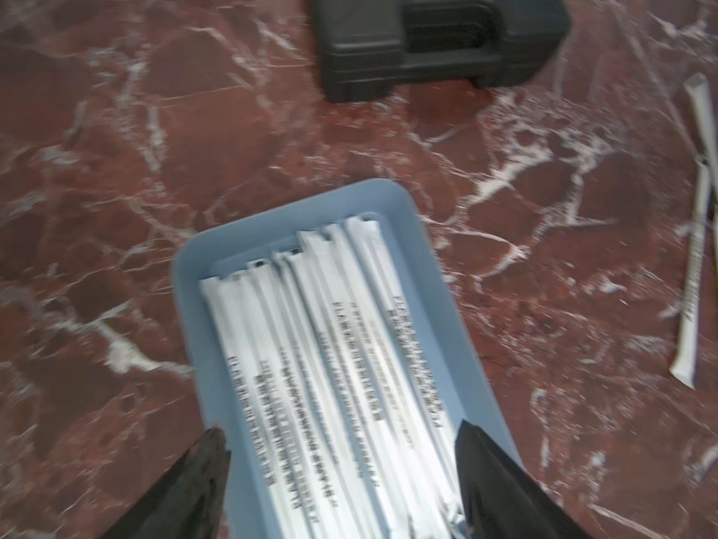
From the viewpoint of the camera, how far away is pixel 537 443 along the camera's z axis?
25.4 centimetres

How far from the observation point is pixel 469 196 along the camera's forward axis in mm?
299

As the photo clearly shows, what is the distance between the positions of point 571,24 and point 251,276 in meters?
0.350

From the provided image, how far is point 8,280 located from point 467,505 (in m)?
0.346

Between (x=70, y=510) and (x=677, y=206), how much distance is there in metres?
0.581

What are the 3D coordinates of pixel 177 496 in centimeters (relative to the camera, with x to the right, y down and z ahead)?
(-4.2, 4.9, 6.7)

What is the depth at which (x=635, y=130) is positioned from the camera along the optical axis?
34.5 cm

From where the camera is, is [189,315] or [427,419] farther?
[427,419]

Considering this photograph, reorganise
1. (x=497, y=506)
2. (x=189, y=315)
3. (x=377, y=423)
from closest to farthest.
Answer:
(x=497, y=506), (x=189, y=315), (x=377, y=423)

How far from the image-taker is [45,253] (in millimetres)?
235

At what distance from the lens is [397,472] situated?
0.226 m

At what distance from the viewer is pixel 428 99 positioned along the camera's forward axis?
320 millimetres

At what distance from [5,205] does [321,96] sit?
29.4 centimetres

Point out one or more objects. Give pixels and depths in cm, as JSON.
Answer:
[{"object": "black case", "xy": [438, 41], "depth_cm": 29.2}, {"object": "blue-grey box", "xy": [303, 218], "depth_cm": 24.8}]

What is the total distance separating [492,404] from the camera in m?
0.215

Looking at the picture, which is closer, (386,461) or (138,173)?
(386,461)

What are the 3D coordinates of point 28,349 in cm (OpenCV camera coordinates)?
(-25.4, 5.7, 21.8)

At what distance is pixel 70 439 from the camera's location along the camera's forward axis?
0.209 m
